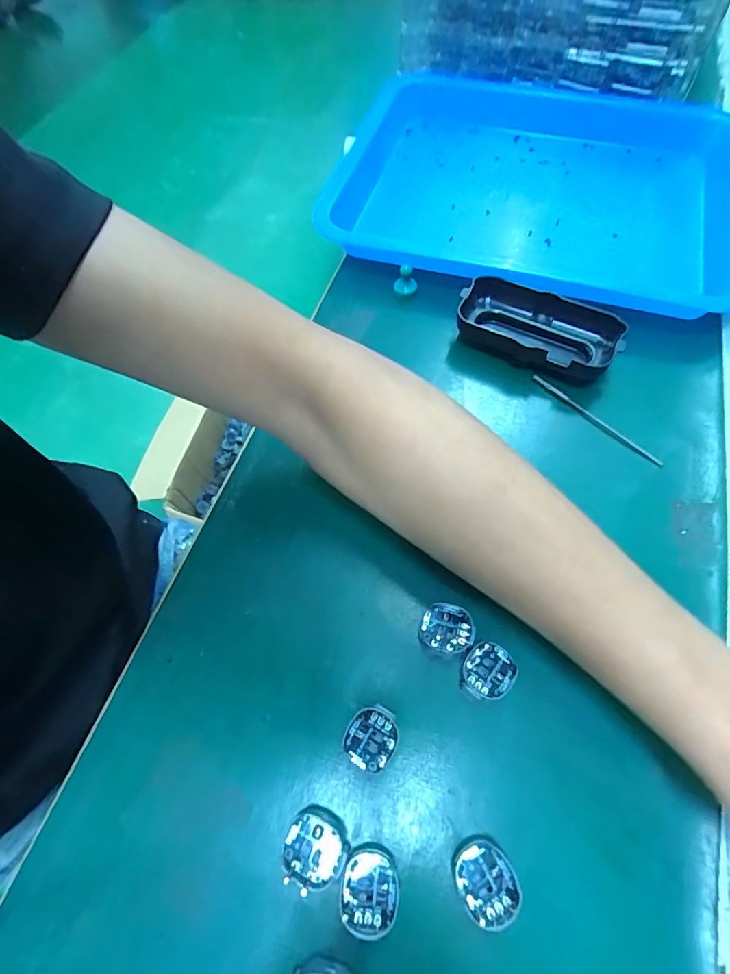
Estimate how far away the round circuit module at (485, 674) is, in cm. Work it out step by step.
Edges: (488, 642), (488, 701)
True size ≈ 3.0 cm
Apparent size = 701 − 642 = 59 px
Focal length ≈ 450 px
Depth = focal length × true size / apparent size = 450 × 3.0 / 59 = 22.9 cm
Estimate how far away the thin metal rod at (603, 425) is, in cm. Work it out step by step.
Edges: (532, 376), (661, 467)
True size ≈ 10.5 cm
Apparent size = √((661 − 532)² + (467 − 376)²) = 158 px
Depth = focal length × true size / apparent size = 450 × 10.5 / 158 = 29.9 cm
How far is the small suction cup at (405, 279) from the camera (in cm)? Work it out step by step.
Edges: (405, 265), (405, 297)
True size ≈ 2.5 cm
Apparent size = 297 − 265 = 32 px
Depth = focal length × true size / apparent size = 450 × 2.5 / 32 = 35.2 cm
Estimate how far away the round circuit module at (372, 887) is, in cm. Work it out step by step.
Edges: (369, 845), (369, 941)
True size ≈ 4.1 cm
Apparent size = 941 − 845 = 96 px
Depth = focal length × true size / apparent size = 450 × 4.1 / 96 = 19.2 cm
